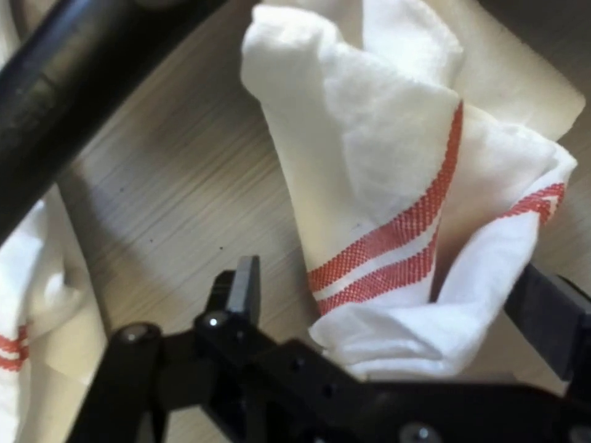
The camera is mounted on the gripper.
The distance between the camera and the towel seen at (x=394, y=173) comes out to 134 mm.
As the crow flies, the surface at (x=95, y=90) to the towel seen at (x=394, y=173) is 84 mm.
The distance from the camera to the surface at (x=78, y=60) is 109 mm.
The surface at (x=284, y=35) is at a depth of 117 mm.
Weighing the surface at (x=509, y=307) against the surface at (x=95, y=90) for camera distance, the nearer is the surface at (x=95, y=90).
Relative to the camera, the surface at (x=295, y=27) sits at a depth of 117 mm.
